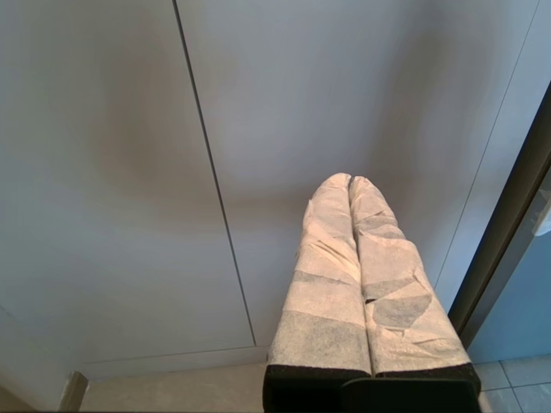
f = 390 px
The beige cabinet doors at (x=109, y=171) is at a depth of 24.8 inches.
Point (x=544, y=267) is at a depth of 29.5 inches.
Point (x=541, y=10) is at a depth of 18.8 inches.
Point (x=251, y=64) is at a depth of 20.3 inches.
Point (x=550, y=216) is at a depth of 25.1 inches.
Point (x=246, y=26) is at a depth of 19.0 inches.
